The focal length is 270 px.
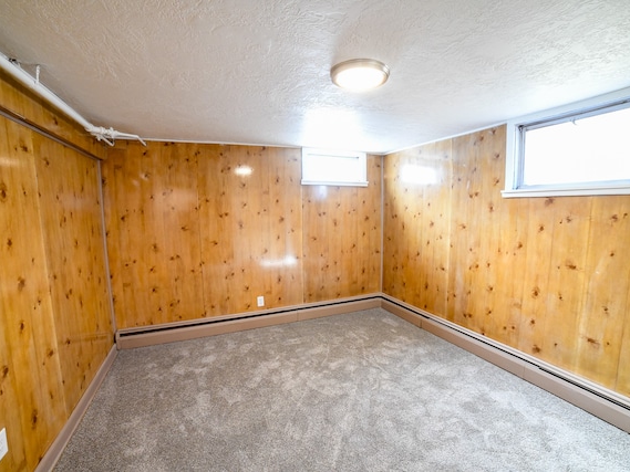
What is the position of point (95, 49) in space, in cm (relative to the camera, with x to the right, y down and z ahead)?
(-105, -89, 129)

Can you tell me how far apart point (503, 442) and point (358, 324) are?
1.96 metres

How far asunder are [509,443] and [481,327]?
4.03 feet

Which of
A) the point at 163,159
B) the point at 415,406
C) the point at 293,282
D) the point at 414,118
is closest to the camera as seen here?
the point at 415,406

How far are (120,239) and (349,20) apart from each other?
10.2 feet

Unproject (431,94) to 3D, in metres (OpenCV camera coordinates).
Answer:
(0.81, -0.98, 1.88)

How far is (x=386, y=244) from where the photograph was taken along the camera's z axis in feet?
13.6

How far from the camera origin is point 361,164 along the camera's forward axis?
4009mm

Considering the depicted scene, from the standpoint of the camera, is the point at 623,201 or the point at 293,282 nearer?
the point at 623,201

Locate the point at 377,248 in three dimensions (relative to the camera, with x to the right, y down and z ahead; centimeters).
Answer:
(97, 19, 421)

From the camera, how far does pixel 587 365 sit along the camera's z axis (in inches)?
79.3

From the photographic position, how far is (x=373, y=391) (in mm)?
2209

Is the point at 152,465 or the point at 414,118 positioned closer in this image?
the point at 152,465

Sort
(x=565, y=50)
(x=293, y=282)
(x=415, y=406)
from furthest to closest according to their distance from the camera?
(x=293, y=282) > (x=415, y=406) > (x=565, y=50)

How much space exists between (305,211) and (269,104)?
181 centimetres

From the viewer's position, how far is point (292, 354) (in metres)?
2.81

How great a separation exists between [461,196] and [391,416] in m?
2.25

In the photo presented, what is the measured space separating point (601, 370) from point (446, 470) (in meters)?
1.42

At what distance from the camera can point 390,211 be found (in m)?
4.03

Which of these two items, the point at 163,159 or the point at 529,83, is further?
the point at 163,159

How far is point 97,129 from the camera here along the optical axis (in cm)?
231

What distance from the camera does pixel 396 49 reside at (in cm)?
132

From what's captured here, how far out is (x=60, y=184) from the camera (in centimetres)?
197
